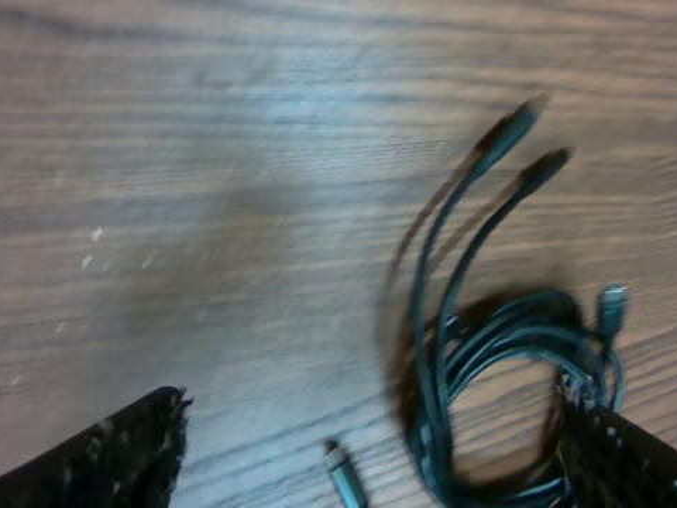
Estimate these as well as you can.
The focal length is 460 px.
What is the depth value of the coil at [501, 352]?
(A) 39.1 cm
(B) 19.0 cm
B

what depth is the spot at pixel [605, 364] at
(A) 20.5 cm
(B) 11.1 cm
A

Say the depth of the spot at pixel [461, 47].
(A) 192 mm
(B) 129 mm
A

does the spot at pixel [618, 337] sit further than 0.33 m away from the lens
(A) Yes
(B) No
B

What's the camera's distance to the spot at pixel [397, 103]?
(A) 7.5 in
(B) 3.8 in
A

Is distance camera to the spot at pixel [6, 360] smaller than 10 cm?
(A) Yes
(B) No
B

